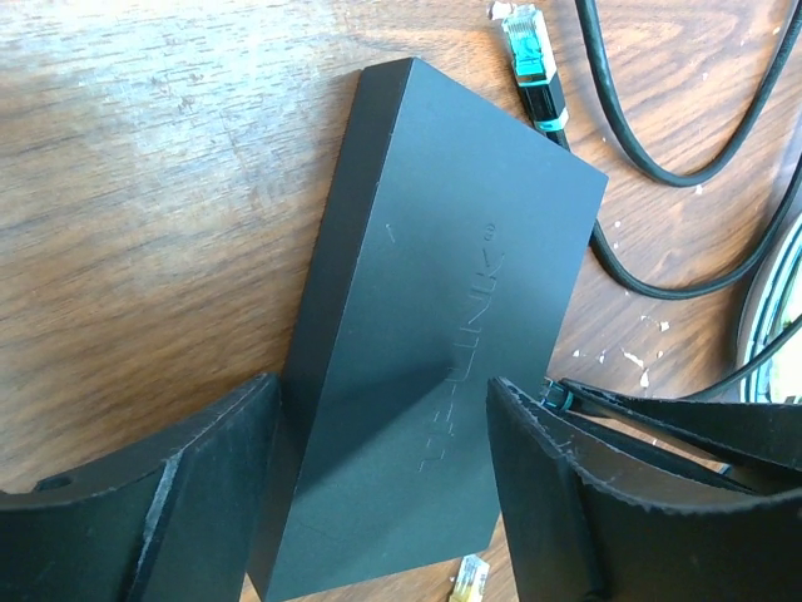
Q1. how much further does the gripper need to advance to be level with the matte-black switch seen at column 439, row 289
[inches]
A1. 0.9 inches

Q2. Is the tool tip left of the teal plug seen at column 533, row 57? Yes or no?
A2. yes

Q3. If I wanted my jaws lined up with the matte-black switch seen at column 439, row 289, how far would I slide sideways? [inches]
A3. 0.7 inches right

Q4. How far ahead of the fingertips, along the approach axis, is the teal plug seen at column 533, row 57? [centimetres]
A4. 8.7 centimetres

